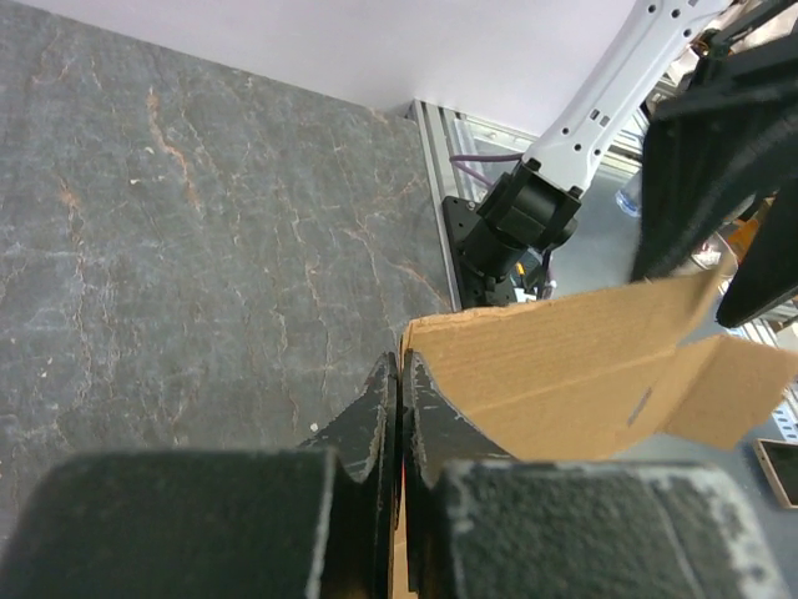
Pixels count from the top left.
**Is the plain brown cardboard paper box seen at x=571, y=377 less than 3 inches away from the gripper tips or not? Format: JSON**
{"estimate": false}

